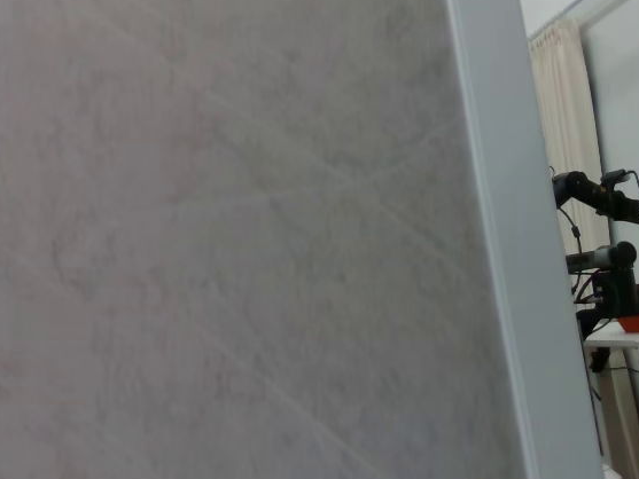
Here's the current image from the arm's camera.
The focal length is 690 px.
Query: Pixel x=495, y=328 — depth? A rough figure will do.
Result: 54 centimetres.
Query: I want to know how far pixel x=551, y=345 is from the camera. A rough figure will do.
Result: 53 centimetres.
Query: Pixel x=537, y=385 — depth? A rough figure will do.
Result: 53 centimetres.
Query: How far off is pixel x=235, y=232 from whoever took this picture? A rough figure will do.
Result: 51 centimetres.
